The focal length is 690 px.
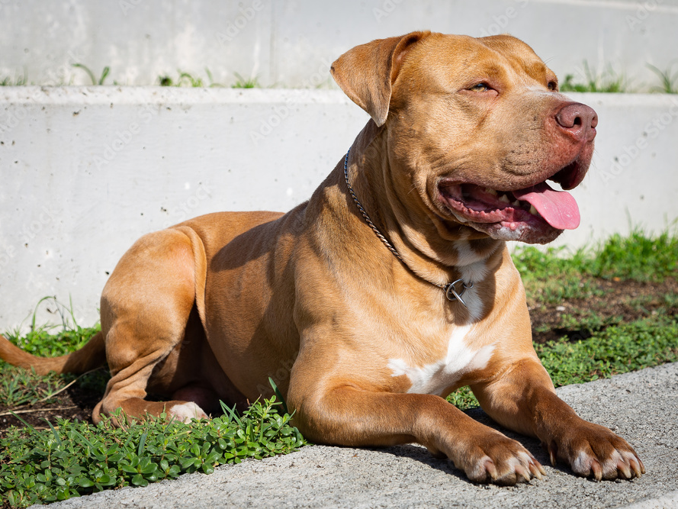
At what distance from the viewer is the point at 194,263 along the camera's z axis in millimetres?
3928

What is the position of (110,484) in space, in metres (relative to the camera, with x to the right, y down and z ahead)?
(-0.88, 0.89, 2.65)

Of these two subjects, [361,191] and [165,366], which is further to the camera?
[165,366]

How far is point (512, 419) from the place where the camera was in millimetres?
2911

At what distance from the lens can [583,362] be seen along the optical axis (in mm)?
4253

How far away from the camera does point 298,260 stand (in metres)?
3.15

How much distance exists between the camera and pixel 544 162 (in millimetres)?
2622

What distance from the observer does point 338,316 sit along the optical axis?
2891 mm

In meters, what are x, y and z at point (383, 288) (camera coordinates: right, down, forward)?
(0.19, 0.15, 2.92)

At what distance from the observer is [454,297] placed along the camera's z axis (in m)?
2.99

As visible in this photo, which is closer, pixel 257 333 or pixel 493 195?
pixel 493 195

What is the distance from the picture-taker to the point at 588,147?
267 centimetres

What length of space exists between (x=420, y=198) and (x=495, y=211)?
32 cm

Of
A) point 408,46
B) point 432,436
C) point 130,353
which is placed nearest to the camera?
point 432,436

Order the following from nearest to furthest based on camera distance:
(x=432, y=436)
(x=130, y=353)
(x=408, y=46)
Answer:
(x=432, y=436) < (x=408, y=46) < (x=130, y=353)

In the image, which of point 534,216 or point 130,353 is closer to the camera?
point 534,216

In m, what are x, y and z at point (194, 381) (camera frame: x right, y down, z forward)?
(-0.89, 0.78, 4.24)

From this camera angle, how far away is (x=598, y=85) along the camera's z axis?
7.47 m

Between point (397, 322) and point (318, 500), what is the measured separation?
2.70 feet

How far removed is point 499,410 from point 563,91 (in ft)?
16.1

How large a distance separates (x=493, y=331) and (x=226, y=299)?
4.75ft

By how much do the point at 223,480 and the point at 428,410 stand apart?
83cm

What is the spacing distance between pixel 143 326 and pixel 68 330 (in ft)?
4.64
